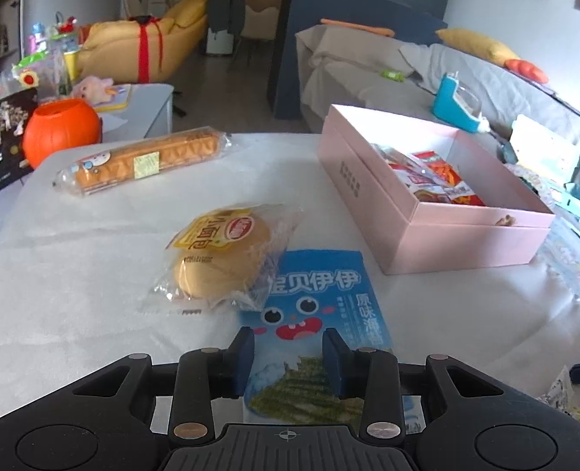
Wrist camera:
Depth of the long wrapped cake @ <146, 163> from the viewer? Approx. 28.6 cm
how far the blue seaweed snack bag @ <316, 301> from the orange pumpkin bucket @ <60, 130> Approx. 49.3 cm
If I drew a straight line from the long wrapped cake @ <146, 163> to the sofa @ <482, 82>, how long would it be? Approx. 148.5 cm
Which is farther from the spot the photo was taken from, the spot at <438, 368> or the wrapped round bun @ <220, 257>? The wrapped round bun @ <220, 257>
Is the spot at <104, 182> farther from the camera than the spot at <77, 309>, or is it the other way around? The spot at <104, 182>
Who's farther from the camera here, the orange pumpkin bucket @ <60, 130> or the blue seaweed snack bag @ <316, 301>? The orange pumpkin bucket
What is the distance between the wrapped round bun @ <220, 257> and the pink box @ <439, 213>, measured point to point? Approx. 15.0 cm
